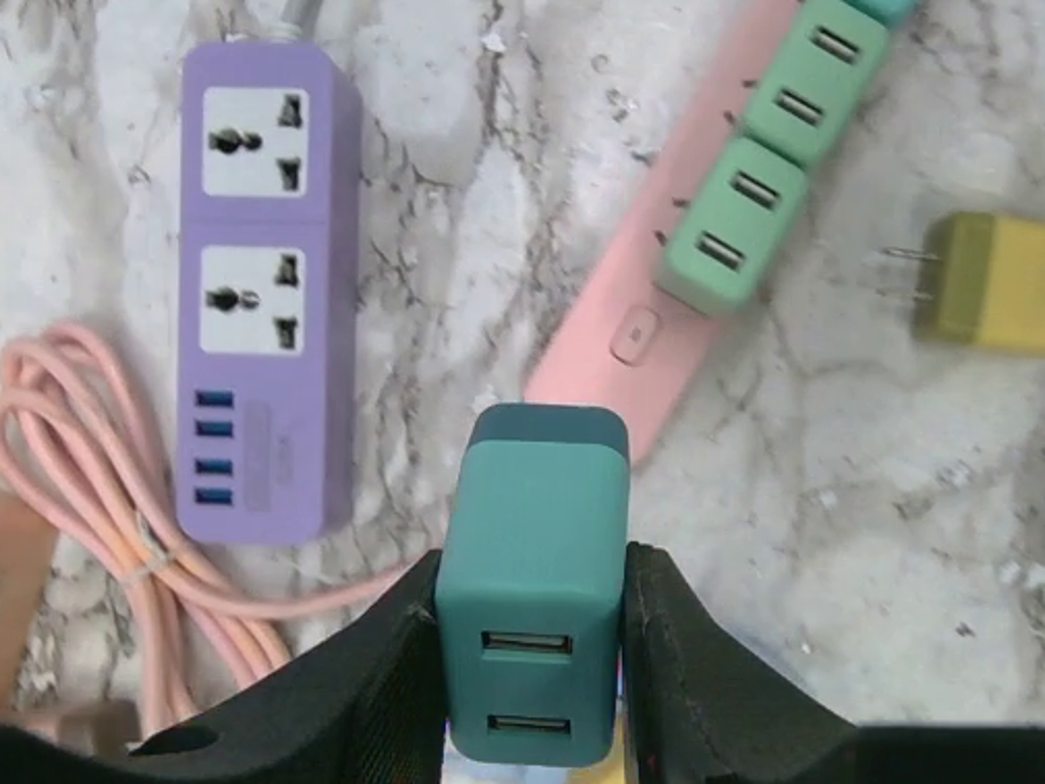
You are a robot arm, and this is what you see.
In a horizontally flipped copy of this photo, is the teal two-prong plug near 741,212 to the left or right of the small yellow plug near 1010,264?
right
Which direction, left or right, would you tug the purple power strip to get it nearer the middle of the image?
right
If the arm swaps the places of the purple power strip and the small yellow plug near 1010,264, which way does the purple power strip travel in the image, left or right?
right
